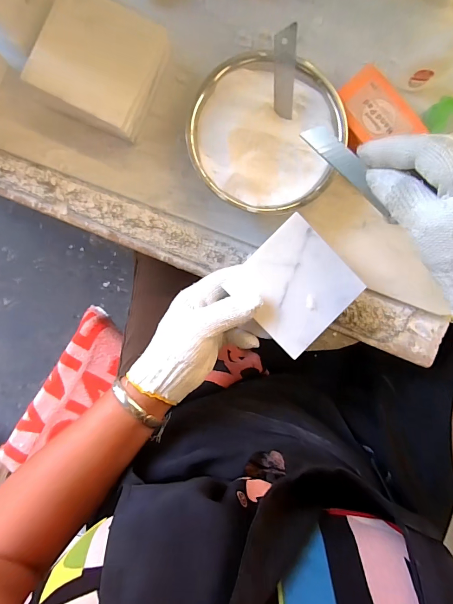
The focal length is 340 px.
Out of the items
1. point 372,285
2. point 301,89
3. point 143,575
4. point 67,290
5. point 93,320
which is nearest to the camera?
point 143,575

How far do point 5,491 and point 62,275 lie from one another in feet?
3.285

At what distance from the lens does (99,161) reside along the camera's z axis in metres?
0.354

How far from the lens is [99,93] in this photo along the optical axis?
31.2 centimetres

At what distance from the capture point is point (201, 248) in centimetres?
37.3

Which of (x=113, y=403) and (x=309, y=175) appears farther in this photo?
(x=309, y=175)

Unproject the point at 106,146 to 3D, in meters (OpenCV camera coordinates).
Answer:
(-0.126, -0.163, 0.351)

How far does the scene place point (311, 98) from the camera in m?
0.329

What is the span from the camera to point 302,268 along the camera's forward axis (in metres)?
0.319

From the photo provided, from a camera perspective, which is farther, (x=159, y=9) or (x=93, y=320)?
(x=93, y=320)

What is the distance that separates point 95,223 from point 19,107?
134 millimetres

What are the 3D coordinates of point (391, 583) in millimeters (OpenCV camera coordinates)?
(89, 151, 180)

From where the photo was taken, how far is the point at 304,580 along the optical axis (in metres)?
0.178

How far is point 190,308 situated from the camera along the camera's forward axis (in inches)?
12.45

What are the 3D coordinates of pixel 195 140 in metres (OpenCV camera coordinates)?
(-0.030, -0.155, 0.323)

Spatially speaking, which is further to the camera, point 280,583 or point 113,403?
point 113,403

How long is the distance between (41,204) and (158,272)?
0.158 metres

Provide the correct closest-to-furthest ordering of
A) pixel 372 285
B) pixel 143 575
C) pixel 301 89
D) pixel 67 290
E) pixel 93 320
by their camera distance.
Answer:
1. pixel 143 575
2. pixel 301 89
3. pixel 372 285
4. pixel 93 320
5. pixel 67 290

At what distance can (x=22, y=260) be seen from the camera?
3.817ft

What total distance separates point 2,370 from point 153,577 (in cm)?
127.5

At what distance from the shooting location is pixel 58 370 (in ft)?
1.740

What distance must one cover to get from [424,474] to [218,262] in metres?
0.353

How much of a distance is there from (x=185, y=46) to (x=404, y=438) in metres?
0.517
